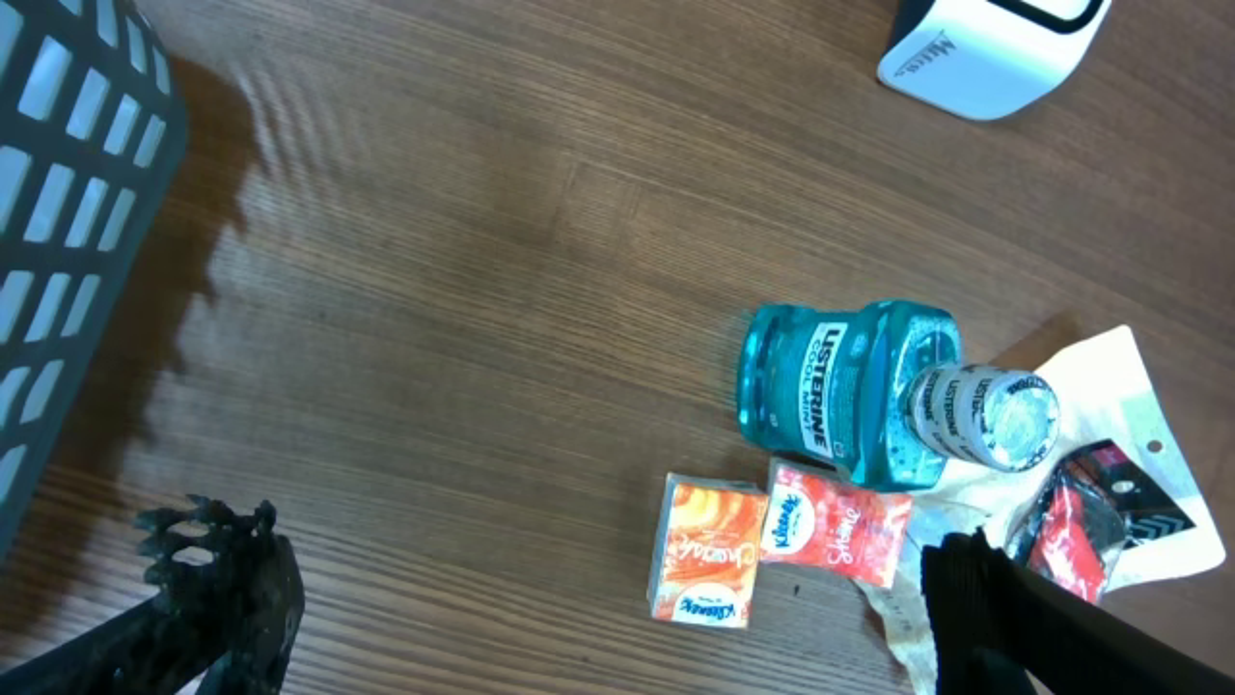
Of the blue bottle and the white scanner, nearest the camera position is the blue bottle.
The white scanner at [985, 55] and the blue bottle at [859, 394] are 211 millimeters apart.
The width of the blue bottle is 69 millimeters.
